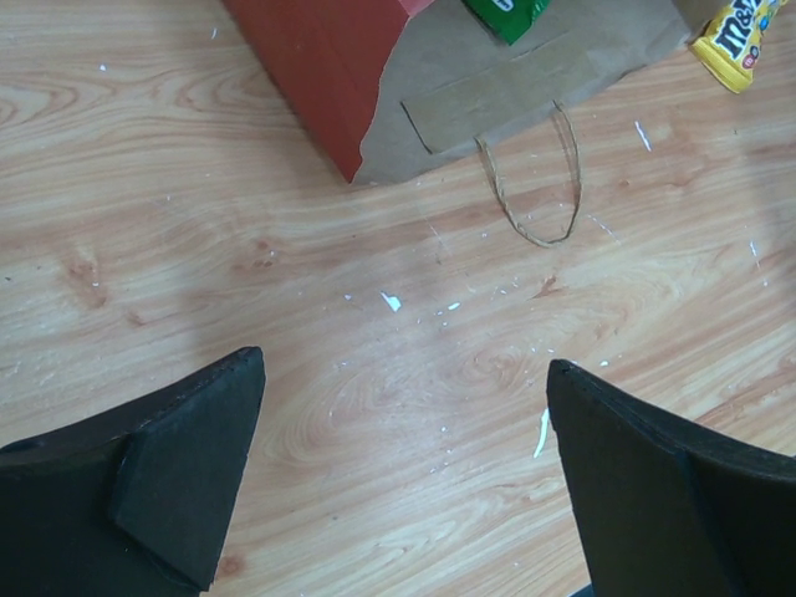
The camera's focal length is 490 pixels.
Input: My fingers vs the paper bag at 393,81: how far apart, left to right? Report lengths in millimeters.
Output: 13 mm left.
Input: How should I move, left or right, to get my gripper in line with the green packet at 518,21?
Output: Right.
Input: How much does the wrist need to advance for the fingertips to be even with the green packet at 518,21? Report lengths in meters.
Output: 0.291 m.
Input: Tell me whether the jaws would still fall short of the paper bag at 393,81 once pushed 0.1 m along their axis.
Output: Yes.
